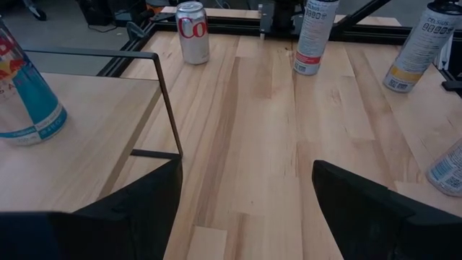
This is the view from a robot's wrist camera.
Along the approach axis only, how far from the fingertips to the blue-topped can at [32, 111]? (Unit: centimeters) ~8.5 cm
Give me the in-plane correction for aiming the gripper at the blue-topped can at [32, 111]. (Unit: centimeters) Left 17.2 cm and up 0.7 cm
